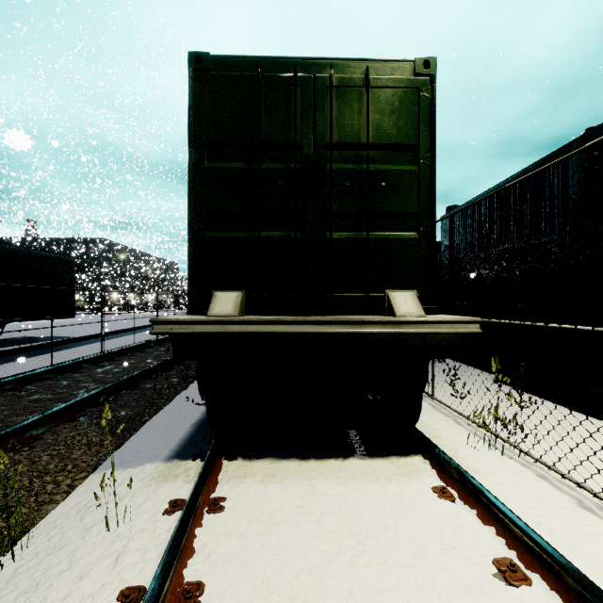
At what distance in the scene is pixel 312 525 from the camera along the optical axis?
2098mm

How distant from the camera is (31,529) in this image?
2.23 metres

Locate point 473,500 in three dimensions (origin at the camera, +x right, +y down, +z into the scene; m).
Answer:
(1.29, 1.50, 2.26)

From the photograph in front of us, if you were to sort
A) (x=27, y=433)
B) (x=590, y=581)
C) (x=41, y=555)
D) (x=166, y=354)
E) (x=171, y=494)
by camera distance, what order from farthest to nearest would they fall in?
(x=166, y=354)
(x=27, y=433)
(x=171, y=494)
(x=41, y=555)
(x=590, y=581)

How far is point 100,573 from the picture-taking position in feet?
5.65

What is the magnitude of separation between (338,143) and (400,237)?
1.17 m

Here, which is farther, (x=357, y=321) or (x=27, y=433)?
(x=27, y=433)

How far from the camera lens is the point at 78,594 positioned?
5.23 ft

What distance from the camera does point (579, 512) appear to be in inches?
91.0

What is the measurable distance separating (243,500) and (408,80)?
4235 mm

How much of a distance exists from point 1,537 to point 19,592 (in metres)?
0.77

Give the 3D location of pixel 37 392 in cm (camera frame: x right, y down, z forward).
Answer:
(-470, 162, 537)

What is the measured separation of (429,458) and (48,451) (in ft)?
13.0

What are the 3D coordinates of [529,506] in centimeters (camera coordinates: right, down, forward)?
(172, 155, 228)

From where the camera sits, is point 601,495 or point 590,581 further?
point 601,495

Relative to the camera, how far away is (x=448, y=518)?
84.4 inches

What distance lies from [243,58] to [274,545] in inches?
166

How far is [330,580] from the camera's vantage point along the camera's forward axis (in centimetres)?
168

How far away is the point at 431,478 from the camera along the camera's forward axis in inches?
103

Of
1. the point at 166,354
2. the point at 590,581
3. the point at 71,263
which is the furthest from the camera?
the point at 71,263

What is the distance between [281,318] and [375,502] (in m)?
1.62

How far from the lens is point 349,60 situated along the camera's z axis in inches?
123

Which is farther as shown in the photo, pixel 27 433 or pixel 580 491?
pixel 27 433
